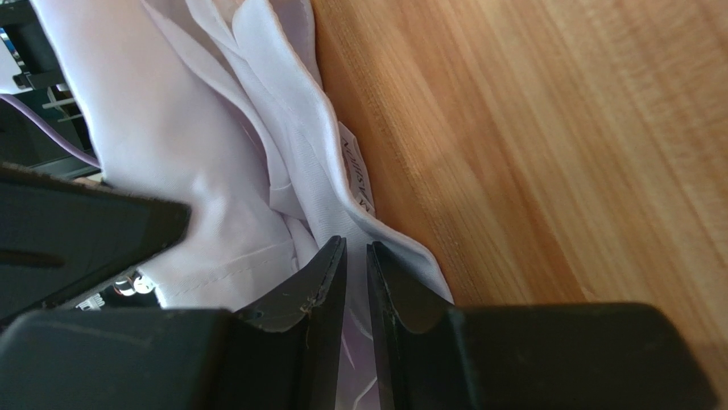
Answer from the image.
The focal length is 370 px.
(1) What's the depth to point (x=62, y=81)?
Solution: approx. 33.8 cm
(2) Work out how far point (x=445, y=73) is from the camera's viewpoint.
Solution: approx. 7.9 cm
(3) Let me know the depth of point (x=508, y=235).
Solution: approx. 8.1 cm
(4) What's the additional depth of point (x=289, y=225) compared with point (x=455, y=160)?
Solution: approx. 6.3 cm
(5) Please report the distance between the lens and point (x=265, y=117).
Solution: approx. 13.3 cm
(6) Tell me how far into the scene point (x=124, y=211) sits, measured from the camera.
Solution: approx. 11.0 cm
